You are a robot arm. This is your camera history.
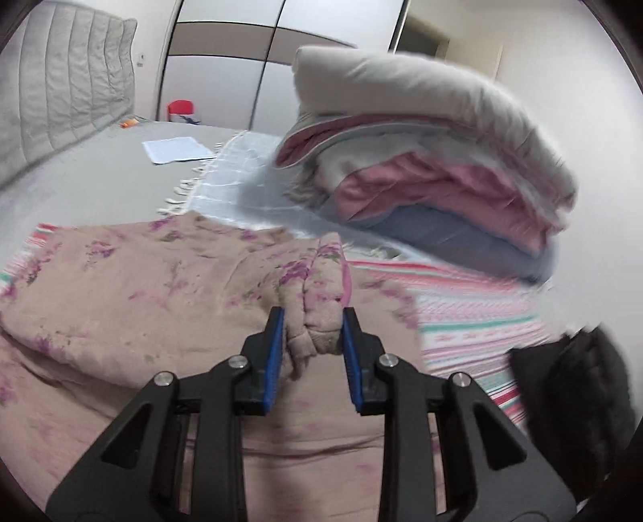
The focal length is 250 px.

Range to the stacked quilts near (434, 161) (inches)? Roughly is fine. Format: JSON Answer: {"value_in": 17}
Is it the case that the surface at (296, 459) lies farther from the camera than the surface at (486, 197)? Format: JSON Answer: {"value": false}
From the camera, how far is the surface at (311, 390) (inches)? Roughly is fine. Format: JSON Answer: {"value_in": 7}
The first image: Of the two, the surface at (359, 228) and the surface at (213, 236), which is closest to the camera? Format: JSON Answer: {"value": "surface at (213, 236)"}
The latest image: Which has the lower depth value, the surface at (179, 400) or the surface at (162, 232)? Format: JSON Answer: {"value": "surface at (179, 400)"}
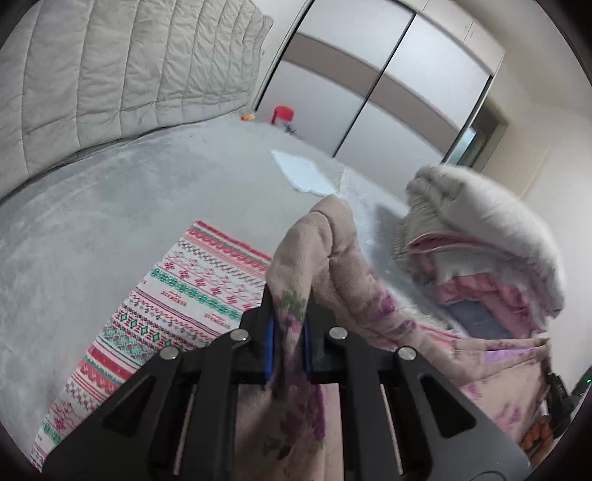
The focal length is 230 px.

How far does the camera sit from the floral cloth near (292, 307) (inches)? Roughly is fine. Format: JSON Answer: {"value_in": 4}
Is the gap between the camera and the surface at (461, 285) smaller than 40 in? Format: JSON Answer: {"value": true}
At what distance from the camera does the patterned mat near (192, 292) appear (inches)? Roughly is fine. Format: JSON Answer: {"value_in": 13}
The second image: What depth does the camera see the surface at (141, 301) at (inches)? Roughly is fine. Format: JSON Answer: {"value_in": 11}
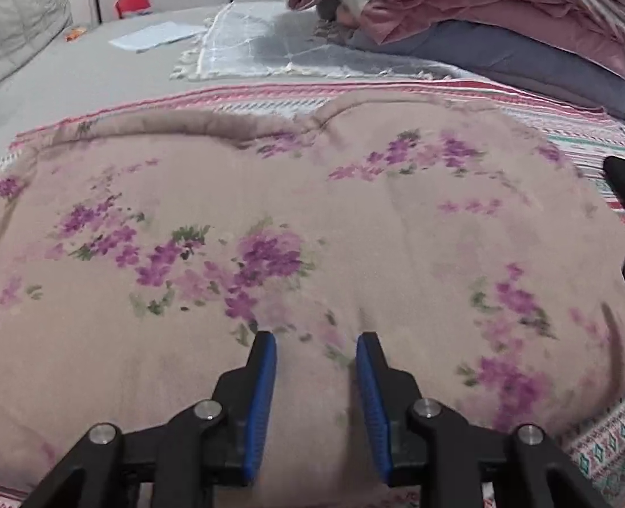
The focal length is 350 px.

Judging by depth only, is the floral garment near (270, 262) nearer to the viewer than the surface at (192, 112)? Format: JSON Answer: {"value": true}
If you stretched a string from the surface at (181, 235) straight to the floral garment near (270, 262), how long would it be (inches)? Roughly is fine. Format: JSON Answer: {"value_in": 2}
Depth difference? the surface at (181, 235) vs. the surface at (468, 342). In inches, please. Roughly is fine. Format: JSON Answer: {"value_in": 2}
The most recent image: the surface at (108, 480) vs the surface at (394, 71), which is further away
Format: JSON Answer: {"value": "surface at (394, 71)"}
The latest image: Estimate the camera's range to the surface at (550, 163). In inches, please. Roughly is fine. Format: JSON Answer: {"value_in": 11}
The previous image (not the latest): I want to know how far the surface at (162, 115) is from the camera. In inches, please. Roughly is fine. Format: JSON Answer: {"value_in": 22}
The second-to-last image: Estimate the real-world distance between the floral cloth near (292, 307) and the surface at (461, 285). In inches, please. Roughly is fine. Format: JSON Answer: {"value_in": 25}
